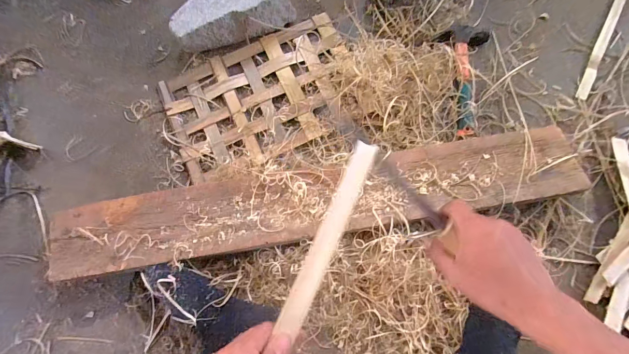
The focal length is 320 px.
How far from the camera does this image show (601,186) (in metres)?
0.53

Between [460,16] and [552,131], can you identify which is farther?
[460,16]

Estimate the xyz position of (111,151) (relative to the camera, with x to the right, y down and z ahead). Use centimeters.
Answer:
(-36.3, -4.6, 56.2)

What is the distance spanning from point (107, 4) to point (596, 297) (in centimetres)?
100.0

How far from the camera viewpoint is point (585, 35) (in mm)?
594

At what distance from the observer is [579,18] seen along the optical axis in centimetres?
60.2

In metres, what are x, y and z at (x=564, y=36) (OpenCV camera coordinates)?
(0.473, -0.265, 0.597)

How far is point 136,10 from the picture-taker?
619 mm

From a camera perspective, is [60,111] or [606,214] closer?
[606,214]

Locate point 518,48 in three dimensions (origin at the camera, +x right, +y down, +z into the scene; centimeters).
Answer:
(38.0, -24.0, 58.8)

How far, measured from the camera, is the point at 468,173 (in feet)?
1.62

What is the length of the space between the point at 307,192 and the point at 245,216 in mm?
103

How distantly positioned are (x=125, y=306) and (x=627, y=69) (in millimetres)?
969

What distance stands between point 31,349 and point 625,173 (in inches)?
39.10

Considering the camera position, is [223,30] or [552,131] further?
[223,30]

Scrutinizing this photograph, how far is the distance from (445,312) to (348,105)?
36.8 centimetres

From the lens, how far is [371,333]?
0.49 meters

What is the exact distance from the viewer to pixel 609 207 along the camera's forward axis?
20.52 inches

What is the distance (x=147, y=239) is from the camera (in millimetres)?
479

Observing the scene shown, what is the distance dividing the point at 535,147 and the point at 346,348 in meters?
0.43

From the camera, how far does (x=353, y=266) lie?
0.49 meters
